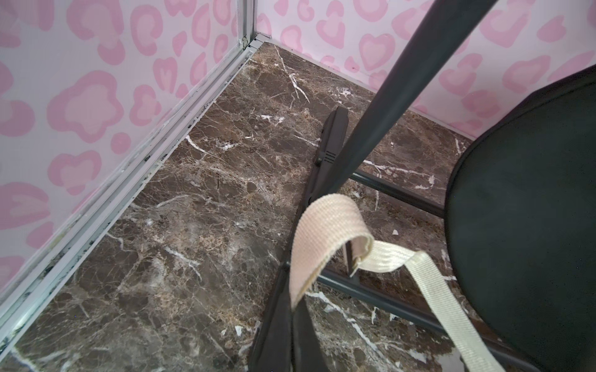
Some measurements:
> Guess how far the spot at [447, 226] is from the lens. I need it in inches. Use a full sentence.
The spot at [447, 226] lies at roughly 7.0 in from the camera.
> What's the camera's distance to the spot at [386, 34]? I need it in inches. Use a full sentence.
Seen from the camera, the spot at [386, 34] lies at a depth of 16.5 in.
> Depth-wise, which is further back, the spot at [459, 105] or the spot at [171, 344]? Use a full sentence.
Between the spot at [171, 344] and the spot at [459, 105], the one that lies farther from the camera is the spot at [459, 105].
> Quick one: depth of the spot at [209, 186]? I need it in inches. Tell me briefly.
The camera depth at the spot at [209, 186] is 12.2 in.
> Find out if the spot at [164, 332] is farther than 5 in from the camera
yes
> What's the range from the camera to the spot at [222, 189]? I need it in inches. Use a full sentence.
In this image, the depth of the spot at [222, 189] is roughly 12.2 in.
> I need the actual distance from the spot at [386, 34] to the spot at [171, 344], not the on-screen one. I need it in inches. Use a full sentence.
A string stretched from the spot at [386, 34] to the spot at [171, 344] would measure 23.0 in.
